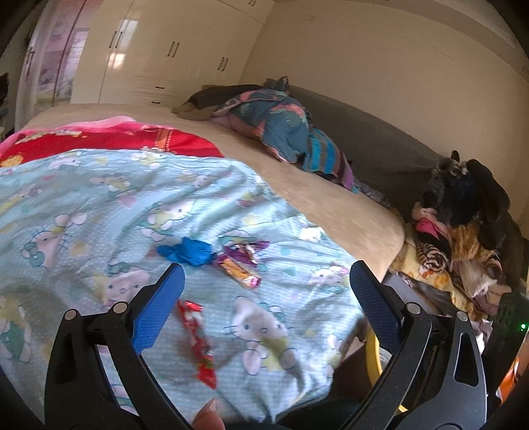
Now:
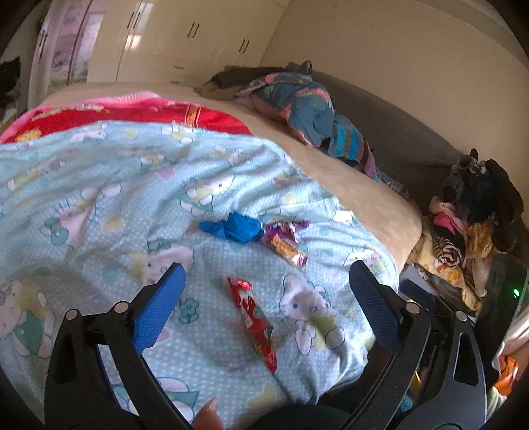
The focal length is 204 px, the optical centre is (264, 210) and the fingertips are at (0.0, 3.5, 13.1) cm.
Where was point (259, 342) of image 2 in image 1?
[201, 360]
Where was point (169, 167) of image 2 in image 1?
[133, 194]
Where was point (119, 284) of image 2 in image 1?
[82, 302]
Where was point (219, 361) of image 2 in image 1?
[165, 375]
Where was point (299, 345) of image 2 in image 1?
[246, 365]
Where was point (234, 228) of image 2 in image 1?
[185, 252]
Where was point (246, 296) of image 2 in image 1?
[191, 317]
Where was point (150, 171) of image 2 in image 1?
[116, 198]
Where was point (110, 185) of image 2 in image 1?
[79, 213]
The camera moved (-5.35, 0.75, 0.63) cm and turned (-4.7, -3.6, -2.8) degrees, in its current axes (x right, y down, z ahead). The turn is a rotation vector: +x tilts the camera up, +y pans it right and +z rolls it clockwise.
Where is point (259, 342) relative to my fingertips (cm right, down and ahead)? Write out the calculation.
Same point in image 1: (201, 360)
Lens distortion: too large to triangulate
Depth by eye ≈ 15.3 cm
Right of the camera ≈ -0.5 cm
Down from the camera ≈ 11.6 cm
From the fingertips = (right, down, depth) − fingertips = (-0.5, 11.6, 15.3) − (0.0, 3.5, 13.1) = (-0.5, 8.1, 2.2) cm
Would closing now pinch that exact spot? no
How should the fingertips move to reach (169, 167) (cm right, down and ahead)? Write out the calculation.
Same point in image 1: (133, 194)
Lens distortion: too large to triangulate
Depth by eye ≈ 31.1 cm
Right of the camera ≈ -16.0 cm
Down from the camera ≈ -7.2 cm
From the fingertips = (right, down, depth) − fingertips = (-16.0, -7.2, 31.1) − (0.0, 3.5, 13.1) = (-16.0, -10.7, 18.0) cm
Would closing now pinch that exact spot? no
